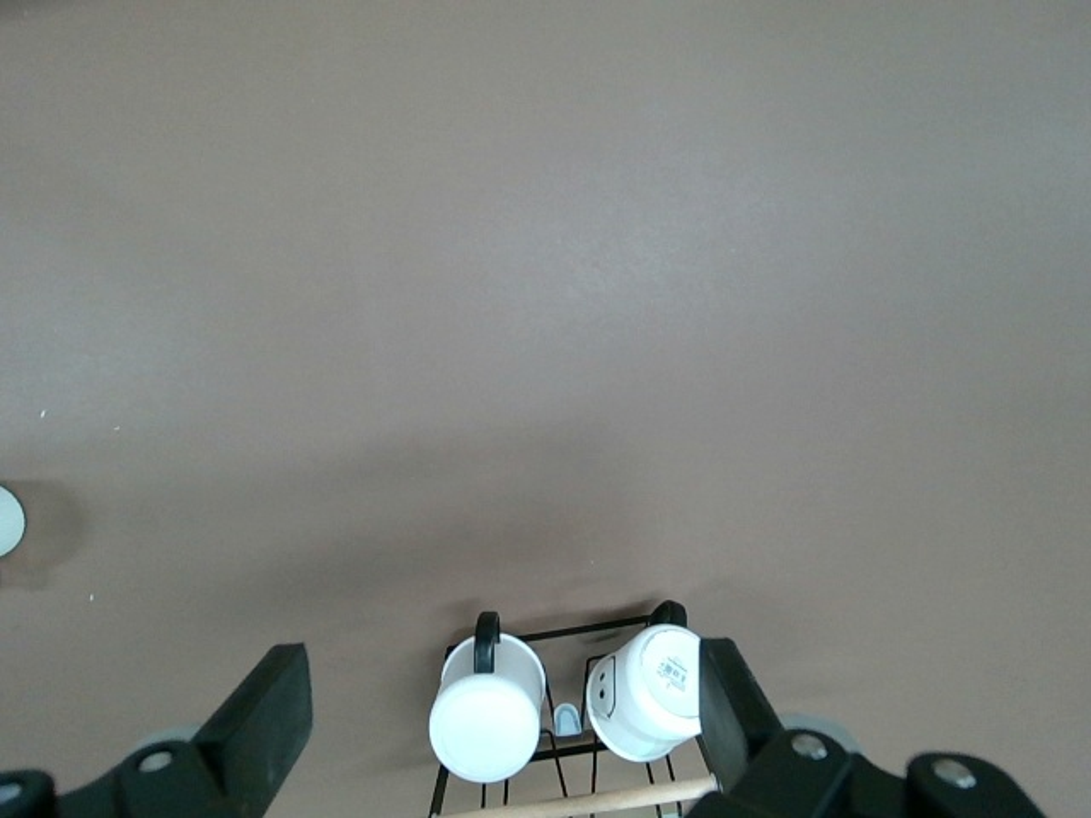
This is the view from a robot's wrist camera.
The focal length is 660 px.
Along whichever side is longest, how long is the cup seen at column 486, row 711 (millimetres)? 115mm, roughly.
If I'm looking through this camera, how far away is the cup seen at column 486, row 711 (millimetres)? It's roughly 508mm from the lens.
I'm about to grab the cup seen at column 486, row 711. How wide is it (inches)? Close to 3.2in.
